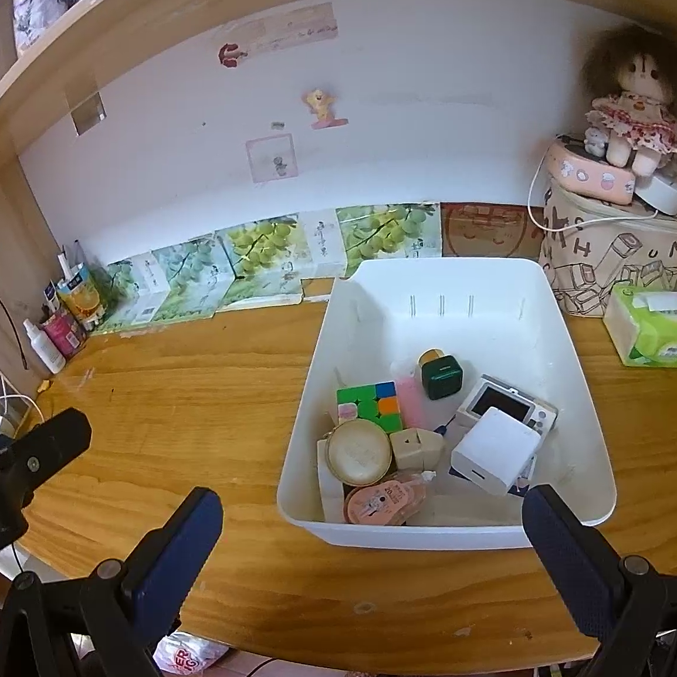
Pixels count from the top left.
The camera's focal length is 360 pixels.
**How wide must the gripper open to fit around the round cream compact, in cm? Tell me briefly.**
5.3 centimetres, roughly.

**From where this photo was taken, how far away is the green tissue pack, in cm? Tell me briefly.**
I'd say 32.6 centimetres.

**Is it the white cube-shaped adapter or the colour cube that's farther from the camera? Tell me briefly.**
I'd go with the colour cube.

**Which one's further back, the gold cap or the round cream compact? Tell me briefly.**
The gold cap.

